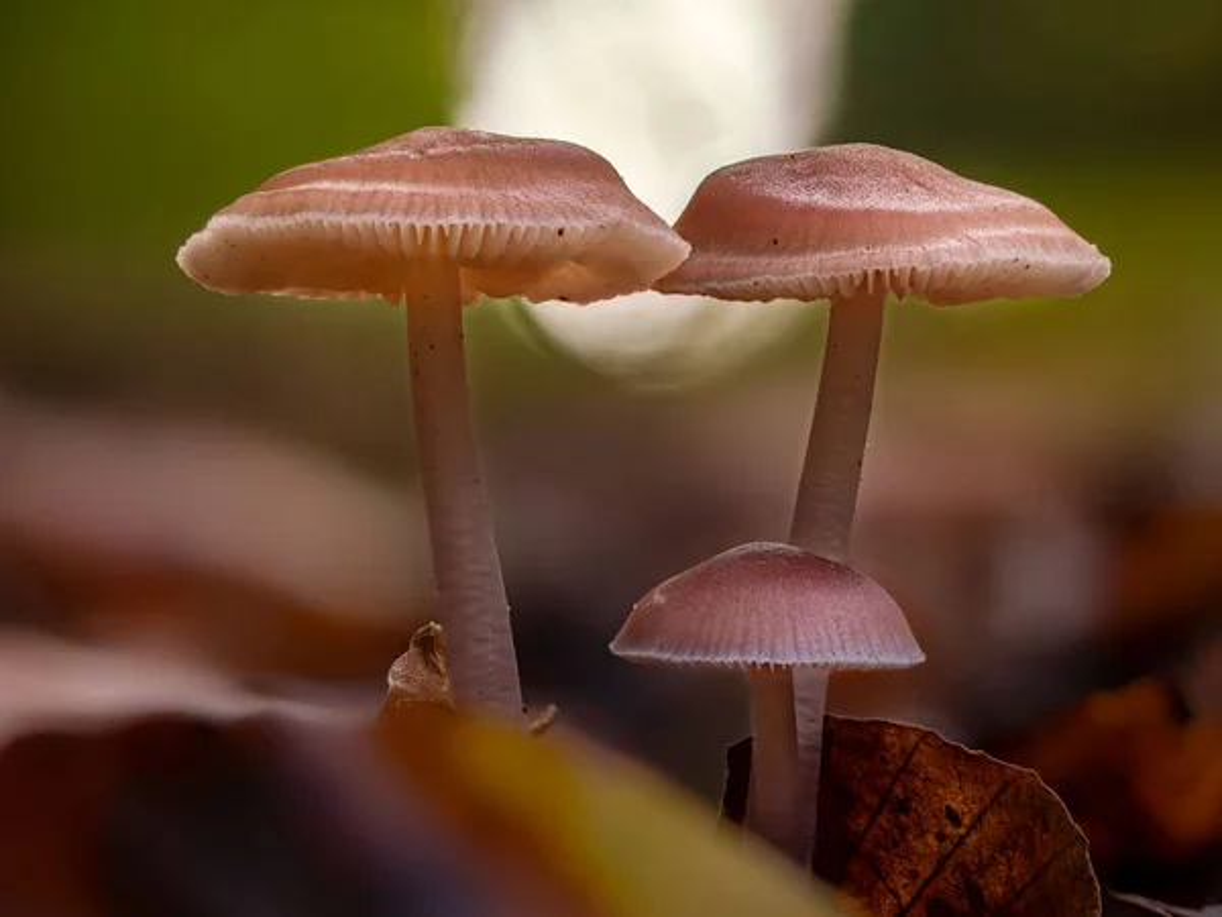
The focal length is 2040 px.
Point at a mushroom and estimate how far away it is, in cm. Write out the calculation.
Position in the image: (858, 265)
Edge pixels: (809, 822), (901, 155)
Apparent size = √((901 - 809)² + (822 - 155)²) = 673 px
Actual size ≈ 5.8 cm
Depth = focal length · actual size / apparent size = 2040 · 5.8 / 673 = 17.6 cm
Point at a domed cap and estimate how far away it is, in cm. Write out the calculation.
Position in the image: (434, 223)
Edge pixels: (182, 247), (658, 219)
Apparent size = √((658 - 182)² + (247 - 219)²) = 477 px
Actual size ≈ 3.8 cm
Depth = focal length · actual size / apparent size = 2040 · 3.8 / 477 = 16.3 cm
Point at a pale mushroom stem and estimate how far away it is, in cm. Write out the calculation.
Position in the image: (831, 496)
Edge pixels: (803, 858), (860, 296)
Apparent size = √((860 - 803)² + (858 - 296)²) = 565 px
Actual size ≈ 5.3 cm
Depth = focal length · actual size / apparent size = 2040 · 5.3 / 565 = 19.1 cm
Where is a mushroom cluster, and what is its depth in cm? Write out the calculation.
Position in the image: (612, 251)
Edge pixels: (261, 186), (856, 471)
Apparent size = √((856 - 261)² + (471 - 186)²) = 660 px
Actual size ≈ 5.6 cm
Depth = focal length · actual size / apparent size = 2040 · 5.6 / 660 = 17.3 cm
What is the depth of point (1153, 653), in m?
0.218
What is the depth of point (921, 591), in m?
0.245
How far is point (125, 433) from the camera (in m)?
0.247
